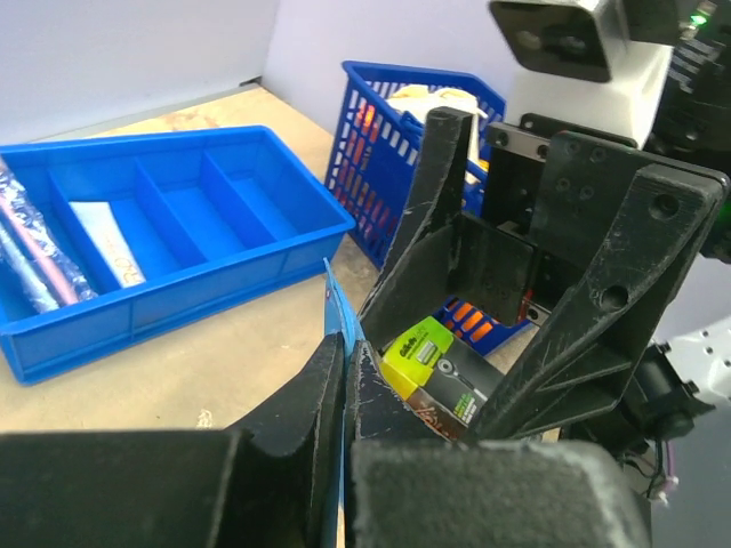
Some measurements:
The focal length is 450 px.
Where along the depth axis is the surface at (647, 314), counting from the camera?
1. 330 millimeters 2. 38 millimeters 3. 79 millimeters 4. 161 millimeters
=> 4
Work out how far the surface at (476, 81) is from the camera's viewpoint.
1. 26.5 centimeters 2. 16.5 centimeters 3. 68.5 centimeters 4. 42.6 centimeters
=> 3
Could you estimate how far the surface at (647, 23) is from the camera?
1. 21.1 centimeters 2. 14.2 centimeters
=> 2
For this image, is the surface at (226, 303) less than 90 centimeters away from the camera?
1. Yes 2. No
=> 1
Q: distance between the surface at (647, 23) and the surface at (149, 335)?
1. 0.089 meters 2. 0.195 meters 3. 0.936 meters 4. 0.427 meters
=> 4
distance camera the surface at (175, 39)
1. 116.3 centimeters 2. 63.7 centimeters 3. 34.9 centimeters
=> 2
